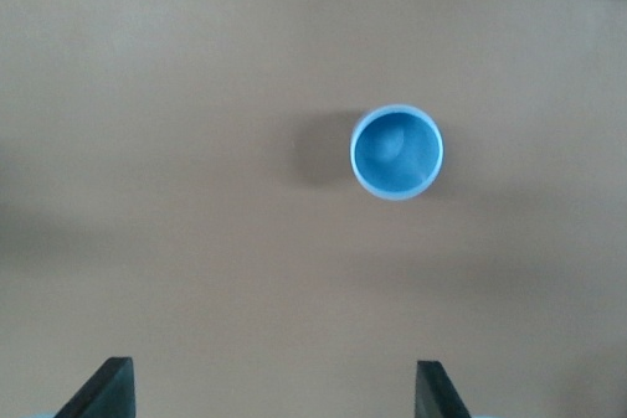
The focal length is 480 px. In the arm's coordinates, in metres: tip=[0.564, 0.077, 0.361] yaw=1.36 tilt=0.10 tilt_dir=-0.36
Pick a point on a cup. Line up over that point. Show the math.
Cup: pixel (397, 140)
Where the gripper would land: (302, 180)
Offset right in the picture ≈ 0.100 m
Offset up in the picture ≈ 0.044 m
Picture right, in the arm's axes = (cos(yaw), sin(yaw)) = (cos(1.36), sin(1.36)) = (0.209, 0.978)
Picture up, in the arm's axes = (-sin(yaw), cos(yaw)) = (-0.978, 0.209)
Move = offset right × picture right + offset up × picture up = 0.100 × (0.209, 0.978) + 0.044 × (-0.978, 0.209) = (-0.022, 0.107) m
New position = tip + move = (0.564, 0.077) + (-0.022, 0.107) = (0.542, 0.184) m
Length of the move = √((-0.022)² + 0.107²) = 0.109 m
Lined up to begin with (within 0.02 m)? 0.109 ≥ 0.02, so no
